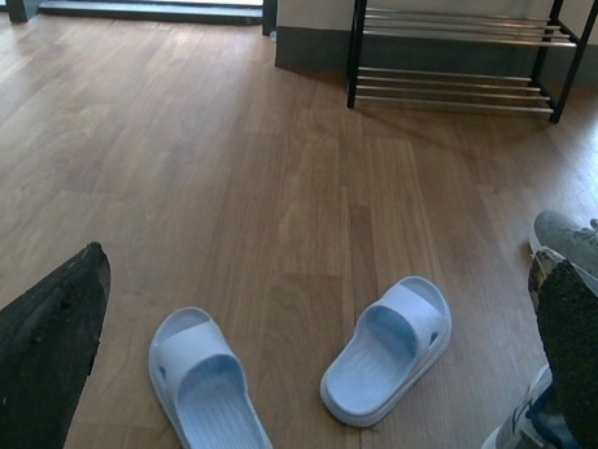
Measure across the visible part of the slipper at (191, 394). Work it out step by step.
Actual size ≈ 9.7 cm
Opposite edges: (162, 406), (244, 375)
Size in the image = √((244 - 162)² + (406 - 375)²) = 88 px
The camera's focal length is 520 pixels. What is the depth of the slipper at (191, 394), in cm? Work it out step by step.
Distance from the camera = focal length · actual size / size in the image = 520 · 9.7 / 88 = 57.3 cm
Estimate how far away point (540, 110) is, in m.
1.17
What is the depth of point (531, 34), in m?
1.31
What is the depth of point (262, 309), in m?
0.70
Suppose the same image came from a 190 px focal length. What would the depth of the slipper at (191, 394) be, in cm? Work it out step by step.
Distance from the camera = focal length · actual size / size in the image = 190 · 9.7 / 88 = 20.9 cm
